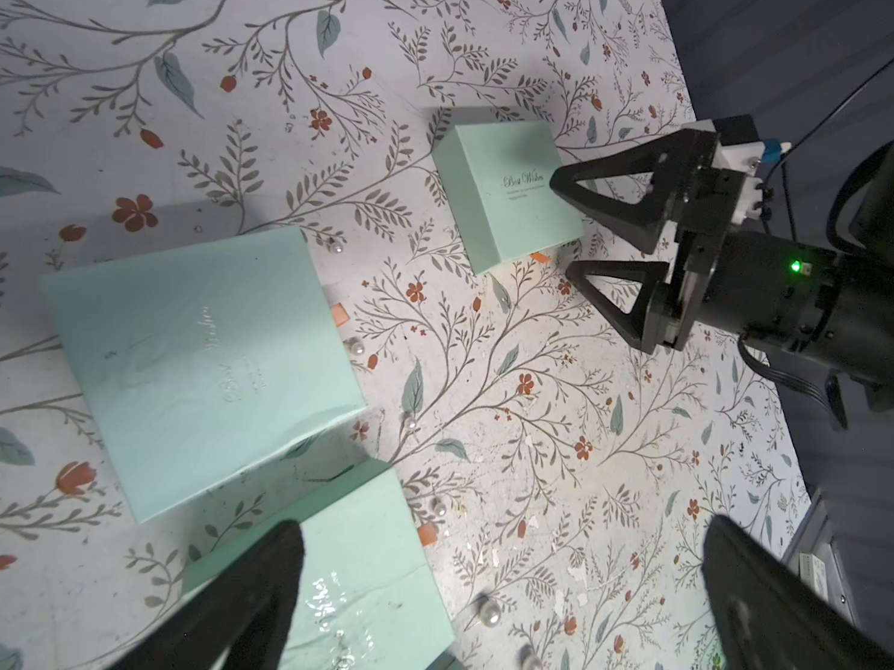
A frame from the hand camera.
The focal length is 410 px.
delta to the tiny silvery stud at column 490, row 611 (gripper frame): 5 millimeters to the left / 188 millimeters down / 86 millimeters forward
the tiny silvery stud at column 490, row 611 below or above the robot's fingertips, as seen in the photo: below
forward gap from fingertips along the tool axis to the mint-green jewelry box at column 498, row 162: 234 millimeters
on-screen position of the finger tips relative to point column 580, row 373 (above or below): below
